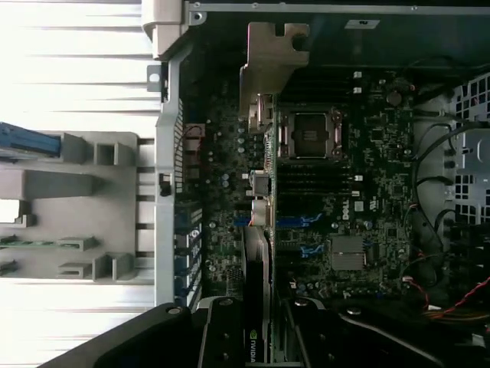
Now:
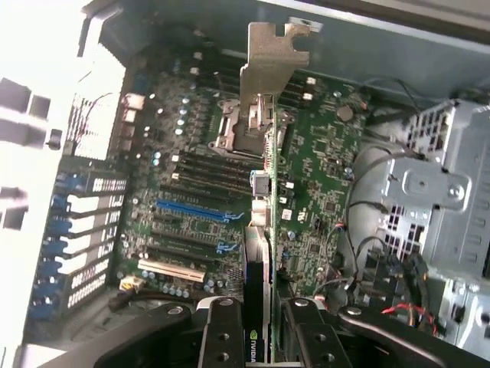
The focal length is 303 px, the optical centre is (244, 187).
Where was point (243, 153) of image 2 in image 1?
[307, 157]
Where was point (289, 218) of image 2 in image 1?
[361, 209]
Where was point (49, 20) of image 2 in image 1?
[89, 70]
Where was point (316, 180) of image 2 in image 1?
[380, 168]
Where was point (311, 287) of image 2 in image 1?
[397, 269]
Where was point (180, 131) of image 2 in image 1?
[242, 149]
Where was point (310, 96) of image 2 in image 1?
[360, 90]
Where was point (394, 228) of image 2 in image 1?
[465, 197]
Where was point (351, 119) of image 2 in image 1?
[400, 103]
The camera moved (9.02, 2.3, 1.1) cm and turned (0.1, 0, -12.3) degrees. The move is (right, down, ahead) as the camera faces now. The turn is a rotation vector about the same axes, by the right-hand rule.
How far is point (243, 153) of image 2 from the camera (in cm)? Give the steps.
Match in image 1: (307, 157)
Lens distortion: small
Corrected for the turn = (307, 157) rotated by (-0.1, 0, 12.3) degrees = (312, 172)
Parallax in x = 312 - 243 = 69 px
Pixels from centre = 312 - 244 = 68 px
Depth = (focal length × move right - pixels from centre × move ahead) / parallax = (303 × 9.02 - 68 × 1.1) / 69 = (2733.06 - 74.8) / 69 = 2658.26 / 69 = 38.5 cm
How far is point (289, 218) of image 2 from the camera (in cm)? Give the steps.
Match in image 1: (361, 209)
Lens distortion: small
Corrected for the turn = (361, 209) rotated by (-0.1, 0, 12.3) degrees = (354, 234)
Parallax in x = 354 - 289 = 65 px
Pixels from centre = 354 - 244 = 110 px
Depth = (focal length × move right - pixels from centre × move ahead) / parallax = (303 × 9.02 - 110 × 1.1) / 65 = (2733.06 - 121) / 65 = 2612.06 / 65 = 40.2 cm
